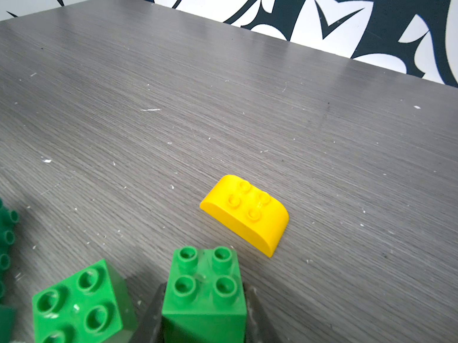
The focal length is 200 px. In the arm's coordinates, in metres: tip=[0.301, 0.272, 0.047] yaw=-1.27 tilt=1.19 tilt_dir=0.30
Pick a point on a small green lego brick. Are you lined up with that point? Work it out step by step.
Small green lego brick: at (203, 312)
Where the gripper would land if lowered vertically: (208, 292)
Offset right in the picture ≈ -0.003 m
Offset up in the picture ≈ -0.012 m
Picture right, in the arm's axes = (cos(yaw), sin(yaw)) = (cos(-1.27), sin(-1.27)) = (0.296, -0.955)
Picture up, in the arm's axes = (-sin(yaw), cos(yaw)) = (0.955, 0.296)
Move = offset right × picture right + offset up × picture up = -0.003 × (0.296, -0.955) + (-0.012) × (0.955, 0.296) = (-0.012, -0.001) m
New position = tip + move = (0.301, 0.272) + (-0.012, -0.001) = (0.289, 0.271) m
Distance to move = √((-0.012)² + (-0.001)²) = 0.012 m
Lined up (within 0.02 m)? 0.012 < 0.02, so yes
